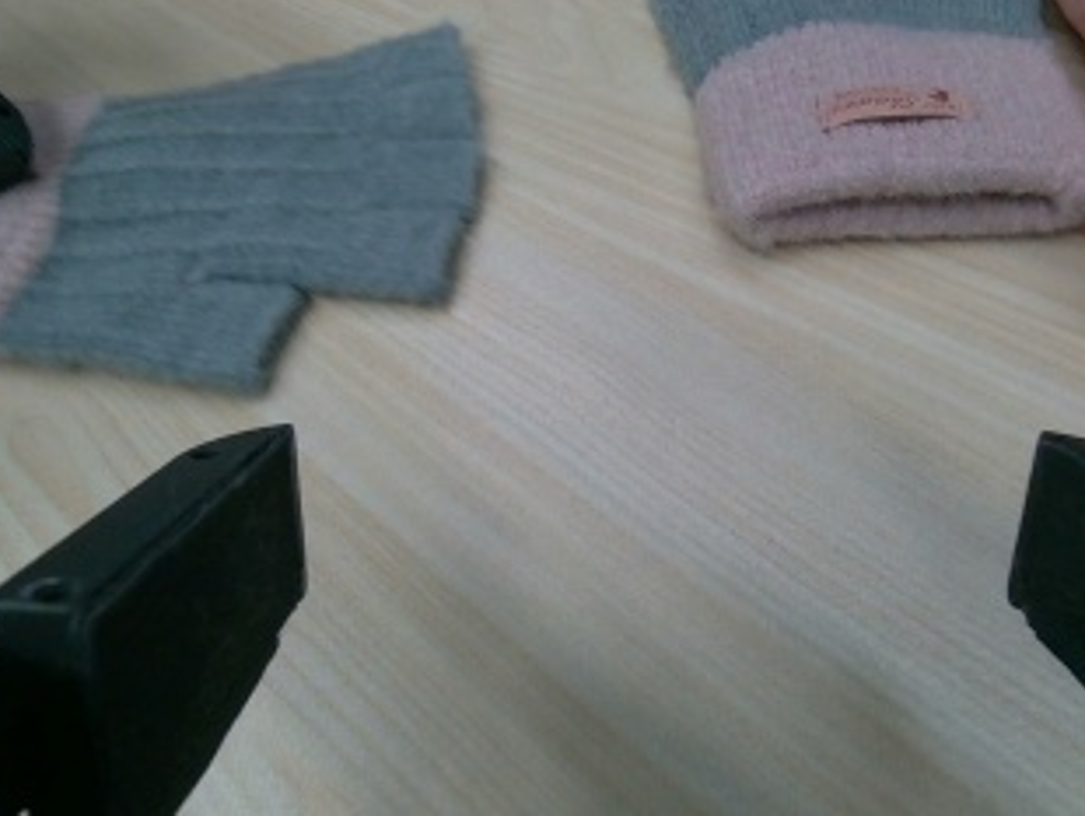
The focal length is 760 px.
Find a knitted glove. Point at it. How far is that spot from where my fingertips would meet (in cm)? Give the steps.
Where the fingertips would meet: at (640, 439), depth ≈ 11.2 cm
Knitted glove: at (894, 124), depth ≈ 16.1 cm
Ahead = object depth - fingertip depth = 16.1 - 11.2 = 4.9 cm
Right of the fingertips ≈ 5.8 cm
Down from the fingertips ≈ -6.4 cm
Distance = √(ahead² + right² + down²) = √(4.9² + 5.8² + (-6.4)²) = 9.9 cm
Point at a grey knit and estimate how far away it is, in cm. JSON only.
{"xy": [719, 12], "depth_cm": 19.9}
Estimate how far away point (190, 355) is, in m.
0.167
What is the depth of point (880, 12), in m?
0.189
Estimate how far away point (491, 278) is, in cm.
17.5
